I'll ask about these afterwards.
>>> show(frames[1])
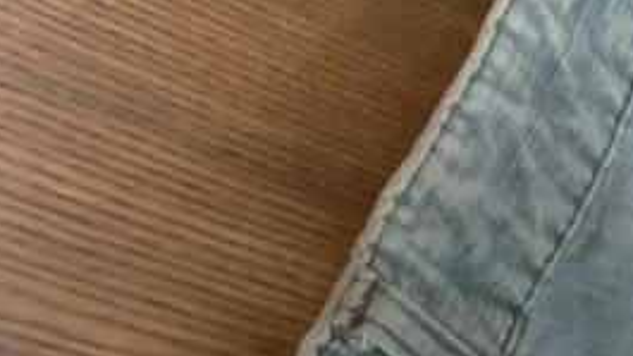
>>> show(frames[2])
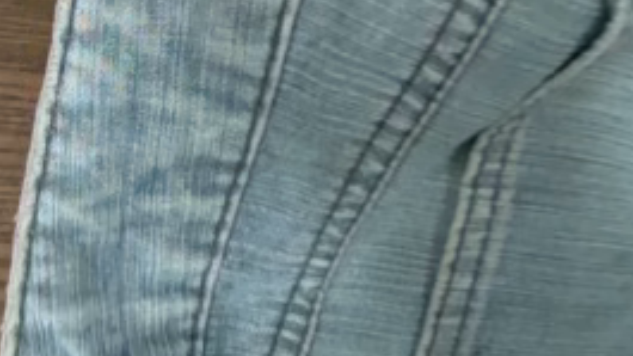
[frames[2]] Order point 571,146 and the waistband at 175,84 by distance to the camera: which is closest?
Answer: the waistband at 175,84
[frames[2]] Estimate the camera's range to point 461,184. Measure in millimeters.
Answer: roughly 179mm
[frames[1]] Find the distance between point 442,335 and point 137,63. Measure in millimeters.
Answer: roughly 88mm
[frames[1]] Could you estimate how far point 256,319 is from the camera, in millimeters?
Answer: roughly 173mm
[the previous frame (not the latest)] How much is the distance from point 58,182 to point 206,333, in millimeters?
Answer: roughly 44mm
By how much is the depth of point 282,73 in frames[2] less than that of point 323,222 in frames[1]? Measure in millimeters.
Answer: 23mm
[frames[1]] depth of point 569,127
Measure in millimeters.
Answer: roughly 175mm
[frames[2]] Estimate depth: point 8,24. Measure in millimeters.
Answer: roughly 159mm
